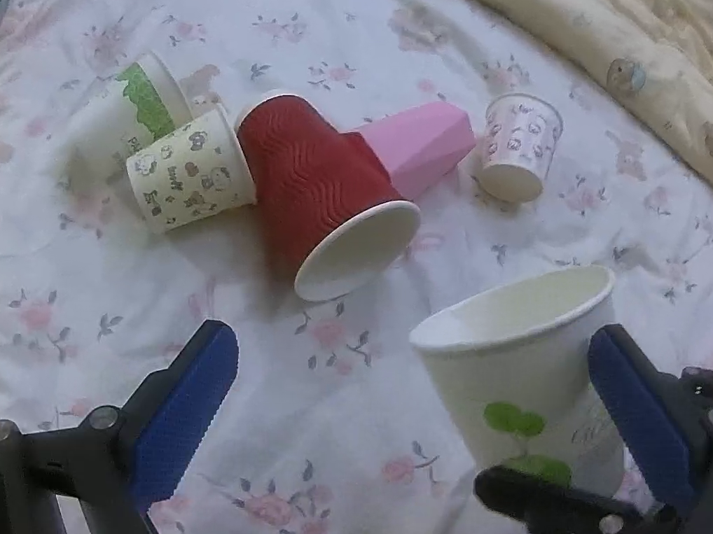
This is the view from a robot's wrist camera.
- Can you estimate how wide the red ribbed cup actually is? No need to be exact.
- roughly 76 millimeters
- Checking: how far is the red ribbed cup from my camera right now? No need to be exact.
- roughly 233 millimeters
